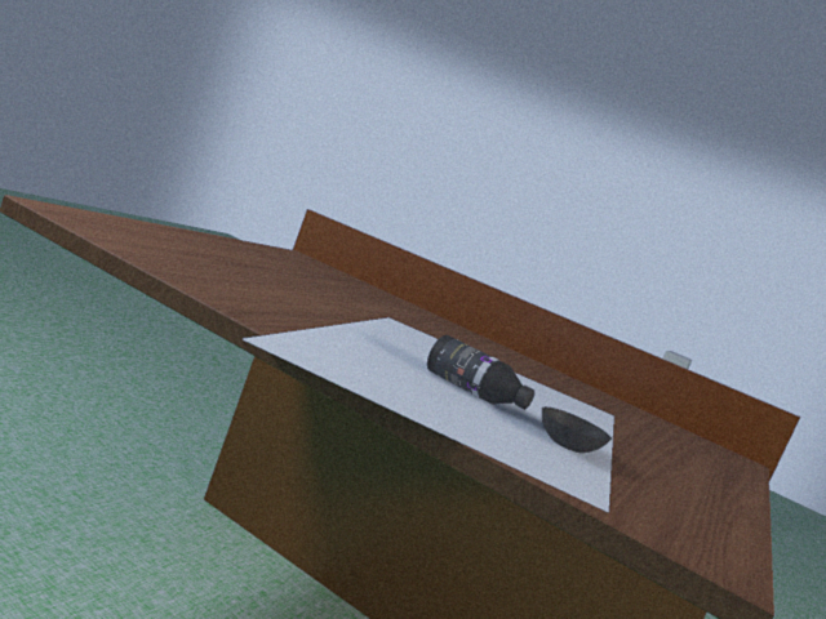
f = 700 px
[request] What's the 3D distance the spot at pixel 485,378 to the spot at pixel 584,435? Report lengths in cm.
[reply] 15.2 cm
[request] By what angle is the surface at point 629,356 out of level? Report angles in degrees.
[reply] 90°
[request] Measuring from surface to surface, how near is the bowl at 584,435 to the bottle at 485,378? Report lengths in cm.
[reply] 2.4 cm
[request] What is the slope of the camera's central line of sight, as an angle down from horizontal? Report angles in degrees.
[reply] 8°
